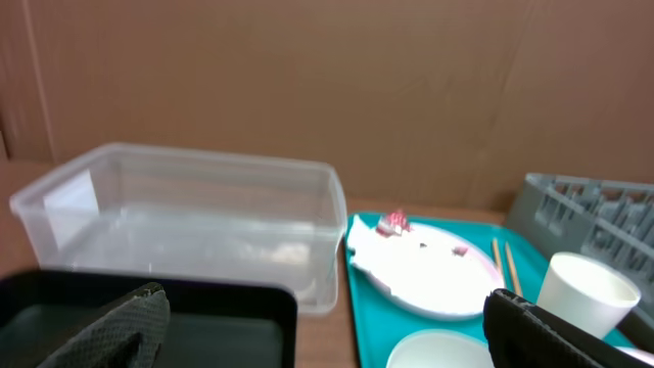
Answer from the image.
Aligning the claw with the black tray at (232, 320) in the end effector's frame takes 4 inches left and 8 inches down.
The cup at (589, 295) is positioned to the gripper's right.
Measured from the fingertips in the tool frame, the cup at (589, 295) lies 10 inches right, 6 inches down and 7 inches forward.
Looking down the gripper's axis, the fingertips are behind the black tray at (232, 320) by 7 inches.
